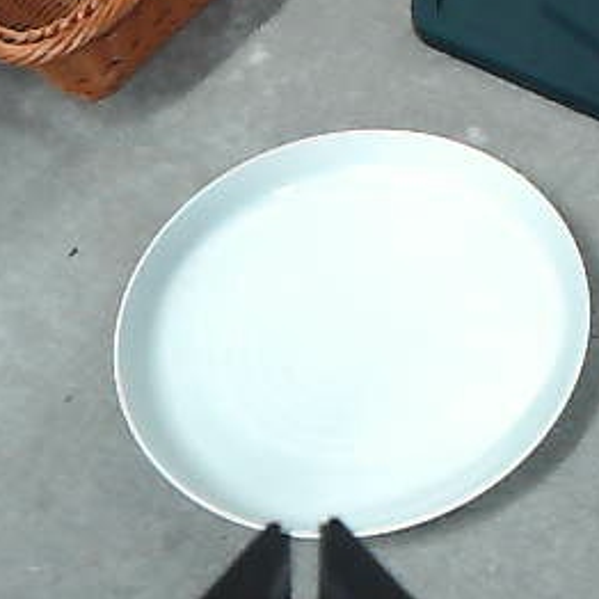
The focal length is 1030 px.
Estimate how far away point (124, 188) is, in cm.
48.5
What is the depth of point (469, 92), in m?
0.471
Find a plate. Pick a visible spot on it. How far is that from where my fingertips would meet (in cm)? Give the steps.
Where the fingertips would meet: pixel (307, 555), depth ≈ 12.3 cm
Plate: pixel (350, 334), depth ≈ 40.9 cm
Forward = object depth - fingertip depth = 40.9 - 12.3 = 28.6 cm
Right of the fingertips ≈ 1.9 cm
Down from the fingertips ≈ -1.9 cm
Straight-line distance = √(forward² + right² + down²) = √(28.6² + 1.9² + (-1.9)²) = 28.7 cm
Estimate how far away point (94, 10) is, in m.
0.463
